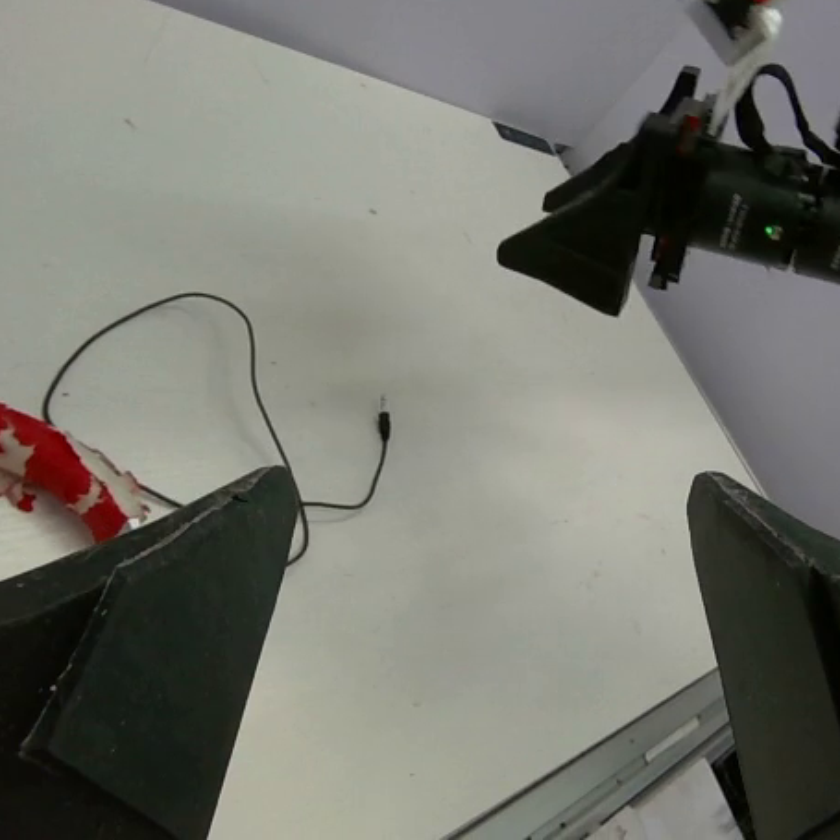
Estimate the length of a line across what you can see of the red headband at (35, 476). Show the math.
True span ≈ 4.3 cm
Opposite edges: (24, 510), (53, 427)
Span in the image = √((53 - 24)² + (510 - 427)²) = 88 px
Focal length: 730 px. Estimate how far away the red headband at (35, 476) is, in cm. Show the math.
Distance = focal length × true span / span in the image = 730 × 4.3 / 88 = 35.7 cm
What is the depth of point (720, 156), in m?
0.345
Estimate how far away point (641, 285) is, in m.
0.988
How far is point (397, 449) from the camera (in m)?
0.521
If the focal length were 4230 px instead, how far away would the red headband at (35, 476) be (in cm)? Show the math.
Distance = focal length × true span / span in the image = 4230 × 4.3 / 88 = 206.7 cm
